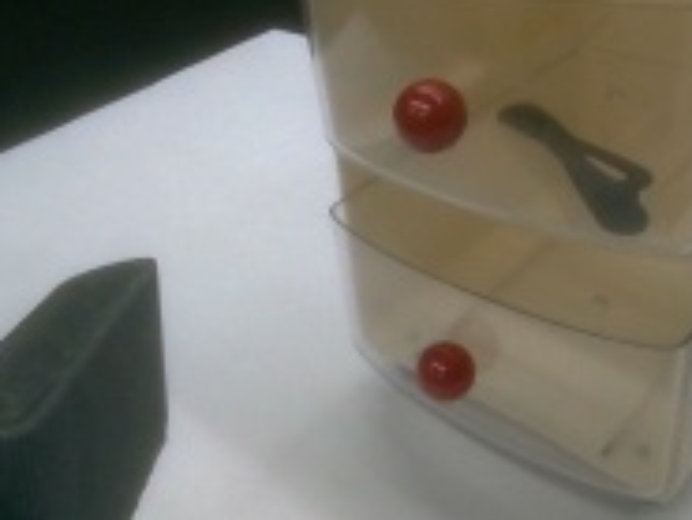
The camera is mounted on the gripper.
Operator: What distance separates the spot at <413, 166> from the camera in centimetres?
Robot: 21.9 centimeters
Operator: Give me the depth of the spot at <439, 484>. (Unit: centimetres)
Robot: 27.4 centimeters
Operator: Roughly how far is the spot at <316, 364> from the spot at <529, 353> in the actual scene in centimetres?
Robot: 12.7 centimeters
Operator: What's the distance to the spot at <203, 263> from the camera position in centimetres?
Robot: 40.0 centimeters
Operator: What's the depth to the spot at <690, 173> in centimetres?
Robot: 17.1 centimeters
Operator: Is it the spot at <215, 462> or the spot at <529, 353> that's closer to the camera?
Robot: the spot at <529, 353>
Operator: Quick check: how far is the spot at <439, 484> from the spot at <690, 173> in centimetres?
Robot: 14.5 centimeters
